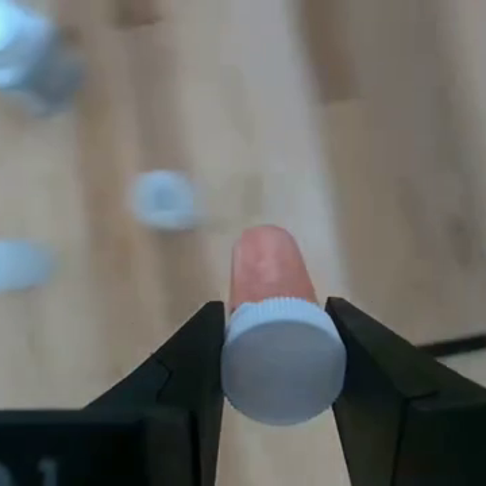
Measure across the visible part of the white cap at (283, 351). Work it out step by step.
Real size ≈ 2.5 cm
Endpoints: (283, 297), (283, 424)
Apparent size = 424 - 297 = 127 px
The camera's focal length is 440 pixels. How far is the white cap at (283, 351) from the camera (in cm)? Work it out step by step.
Depth = focal length × real size / apparent size = 440 × 2.5 / 127 = 8.7 cm
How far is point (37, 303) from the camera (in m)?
0.32
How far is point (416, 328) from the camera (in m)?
0.30
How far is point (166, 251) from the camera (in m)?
0.31
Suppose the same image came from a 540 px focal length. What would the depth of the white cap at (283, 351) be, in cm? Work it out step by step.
Depth = focal length × real size / apparent size = 540 × 2.5 / 127 = 10.6 cm
